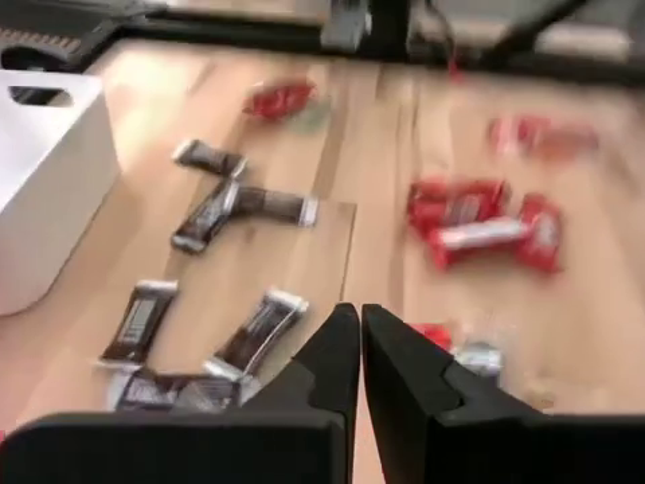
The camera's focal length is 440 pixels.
[request] What left/right and up/down correction puts the red candy bar seen at (x=280, y=98) dead ahead of the jaws? [inches]
[reply] left: 2.2, up: 1.8
[request] Moving forward 37 in along where it's aimed, does the hand stay short of the red candy bar seen at (x=280, y=98)? Answer yes or no.
[reply] no
[request] Left or right: which way must the jaws travel to line up with the white basket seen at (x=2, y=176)?
[reply] left
[request] What's the forward offset of the white basket from the fingertips along the tool axis? [inches] Digits only.
[reply] 11.3
